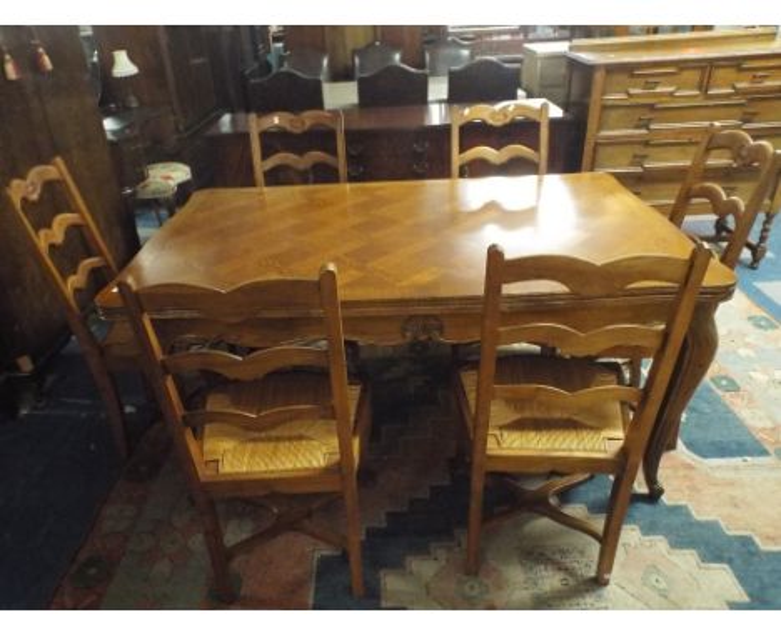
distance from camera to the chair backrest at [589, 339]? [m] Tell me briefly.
I'd say 1.44 meters.
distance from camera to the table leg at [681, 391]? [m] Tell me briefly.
I'd say 1.83 meters.
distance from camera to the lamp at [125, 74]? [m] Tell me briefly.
I'd say 3.94 meters.
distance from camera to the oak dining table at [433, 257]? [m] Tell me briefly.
I'd say 1.81 meters.
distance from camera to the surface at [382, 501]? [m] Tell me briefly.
I'd say 2.03 meters.
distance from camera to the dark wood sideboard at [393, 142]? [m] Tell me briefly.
I'd say 3.27 meters.
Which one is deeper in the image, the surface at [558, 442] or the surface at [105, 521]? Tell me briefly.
The surface at [105, 521].
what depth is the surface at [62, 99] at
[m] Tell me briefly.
2.73 meters or so.
